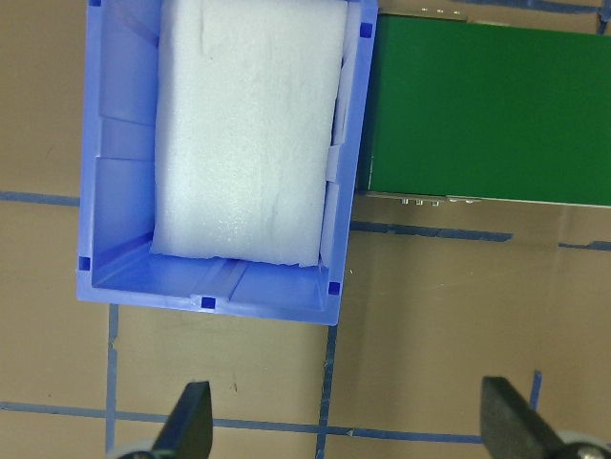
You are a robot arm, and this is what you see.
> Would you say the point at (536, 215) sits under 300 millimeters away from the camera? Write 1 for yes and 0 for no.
0
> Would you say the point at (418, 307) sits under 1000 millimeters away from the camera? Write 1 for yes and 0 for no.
1
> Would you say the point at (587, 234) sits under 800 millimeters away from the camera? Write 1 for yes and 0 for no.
1
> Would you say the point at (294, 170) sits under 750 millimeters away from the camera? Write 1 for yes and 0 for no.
1
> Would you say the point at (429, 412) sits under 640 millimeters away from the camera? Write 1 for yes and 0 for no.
1
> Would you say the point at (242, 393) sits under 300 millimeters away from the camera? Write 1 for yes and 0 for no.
0
